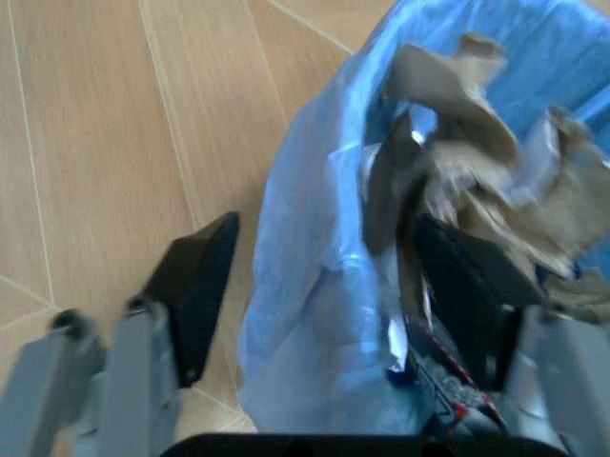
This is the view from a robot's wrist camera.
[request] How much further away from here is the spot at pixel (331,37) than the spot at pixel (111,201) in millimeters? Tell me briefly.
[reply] by 127mm
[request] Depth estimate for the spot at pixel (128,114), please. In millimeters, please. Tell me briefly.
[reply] About 388mm.
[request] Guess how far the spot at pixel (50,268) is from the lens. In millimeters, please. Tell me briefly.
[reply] Roughly 327mm.
